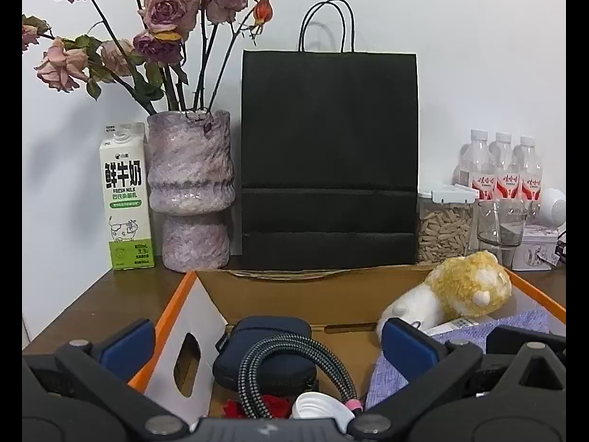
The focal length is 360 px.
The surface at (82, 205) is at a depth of 61 cm.
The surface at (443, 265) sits 33 cm from the camera.
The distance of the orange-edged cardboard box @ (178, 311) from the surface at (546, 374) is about 26 cm.
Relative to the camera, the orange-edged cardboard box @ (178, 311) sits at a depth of 27 cm.
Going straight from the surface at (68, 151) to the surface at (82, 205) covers 11 cm.
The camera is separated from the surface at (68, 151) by 59 cm.
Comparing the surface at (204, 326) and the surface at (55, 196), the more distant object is the surface at (55, 196).
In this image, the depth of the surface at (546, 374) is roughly 7 cm.
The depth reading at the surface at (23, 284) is 64 cm.
